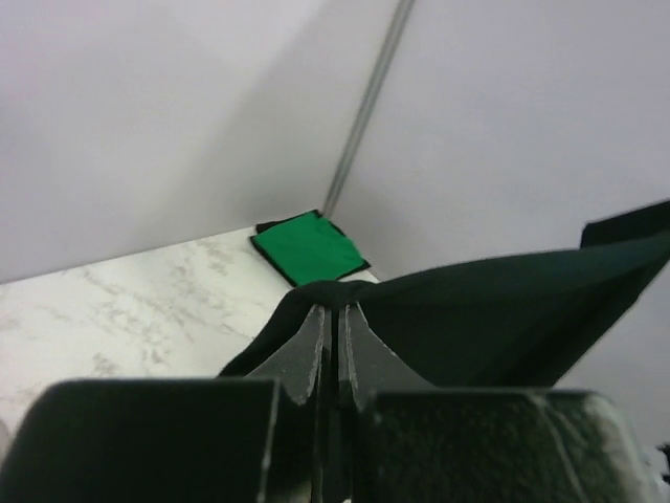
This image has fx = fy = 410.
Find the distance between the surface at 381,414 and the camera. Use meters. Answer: 0.034 m
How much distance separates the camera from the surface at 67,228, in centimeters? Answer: 76.8 cm
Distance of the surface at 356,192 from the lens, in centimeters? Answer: 119.4 cm
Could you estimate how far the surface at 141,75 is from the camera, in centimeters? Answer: 67.8 cm
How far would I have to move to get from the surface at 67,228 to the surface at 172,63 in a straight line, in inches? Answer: 14.5 in
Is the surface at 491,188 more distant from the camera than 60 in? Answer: no
